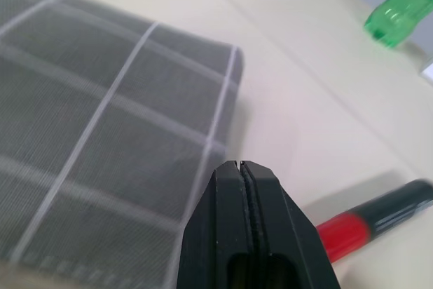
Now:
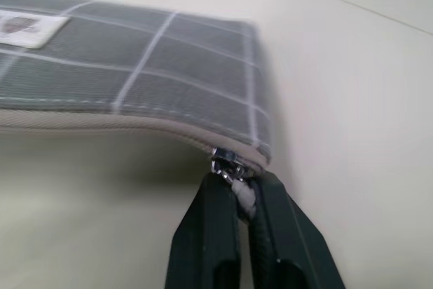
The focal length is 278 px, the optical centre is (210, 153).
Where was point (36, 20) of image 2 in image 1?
out of view
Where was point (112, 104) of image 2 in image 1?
moved
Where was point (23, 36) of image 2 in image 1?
out of view
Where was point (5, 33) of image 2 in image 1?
out of view
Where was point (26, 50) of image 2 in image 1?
out of view
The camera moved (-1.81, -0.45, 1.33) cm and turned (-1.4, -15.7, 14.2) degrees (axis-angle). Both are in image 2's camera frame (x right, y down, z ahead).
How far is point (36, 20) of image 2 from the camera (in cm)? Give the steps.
Same point in image 1: out of view, so can't triangulate
Estimated depth ≈ 11.2 cm
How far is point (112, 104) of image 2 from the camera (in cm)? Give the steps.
Same point in image 1: it moved, so can't triangulate
Estimated depth ≈ 7.8 cm
